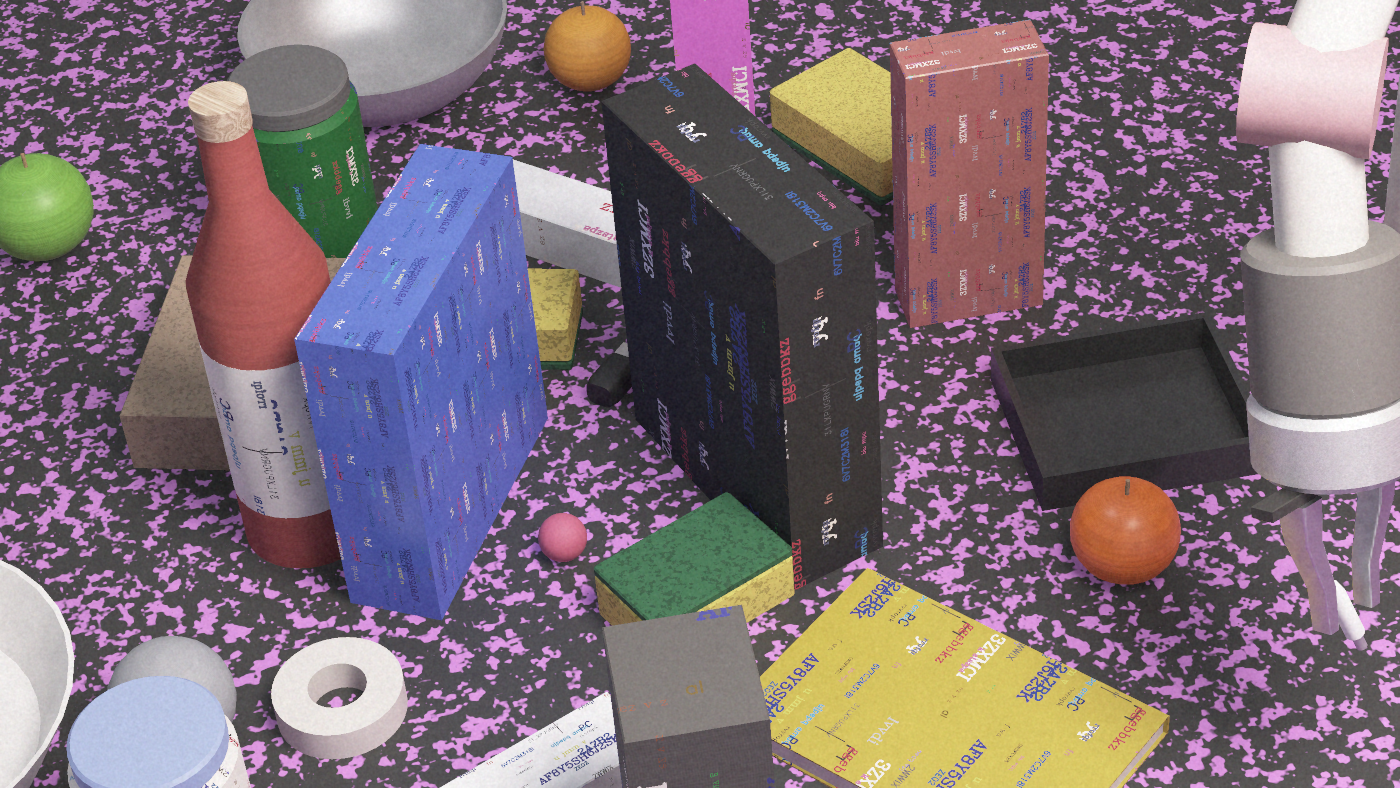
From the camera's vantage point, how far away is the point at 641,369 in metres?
1.601

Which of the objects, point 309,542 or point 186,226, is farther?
point 186,226

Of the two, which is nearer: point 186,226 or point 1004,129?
point 1004,129

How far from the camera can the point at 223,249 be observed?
1.436 m

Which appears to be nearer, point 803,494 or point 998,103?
point 803,494

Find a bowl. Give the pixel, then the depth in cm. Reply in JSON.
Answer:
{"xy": [387, 46], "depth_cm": 195.1}

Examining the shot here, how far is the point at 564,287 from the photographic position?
1.689 metres

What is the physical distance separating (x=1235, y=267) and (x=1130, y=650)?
33.6 centimetres

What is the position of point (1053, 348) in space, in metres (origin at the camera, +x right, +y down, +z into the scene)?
(0.211, -0.027, 1.636)

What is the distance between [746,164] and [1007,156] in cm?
24.0

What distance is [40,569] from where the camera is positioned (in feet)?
5.190

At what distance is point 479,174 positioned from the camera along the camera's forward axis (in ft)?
4.952

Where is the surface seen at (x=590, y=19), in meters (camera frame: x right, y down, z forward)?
(-0.075, -0.255, 1.871)

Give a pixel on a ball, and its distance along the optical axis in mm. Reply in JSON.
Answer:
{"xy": [562, 537], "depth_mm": 1540}

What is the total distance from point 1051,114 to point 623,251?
1.386 feet

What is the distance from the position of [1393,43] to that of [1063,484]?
1.696 ft

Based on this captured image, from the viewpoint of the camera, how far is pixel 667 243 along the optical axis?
58.59 inches

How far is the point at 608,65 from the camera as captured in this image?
1.872 m

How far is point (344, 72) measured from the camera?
1678 millimetres
